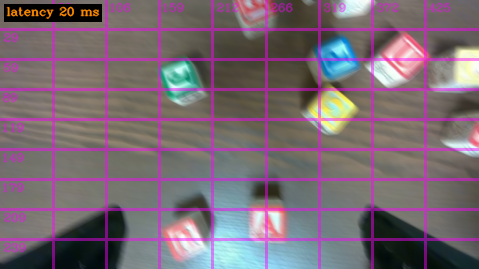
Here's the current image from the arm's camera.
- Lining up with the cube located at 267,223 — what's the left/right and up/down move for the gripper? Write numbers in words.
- One inch right, then three inches down
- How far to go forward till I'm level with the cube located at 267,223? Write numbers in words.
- Three inches
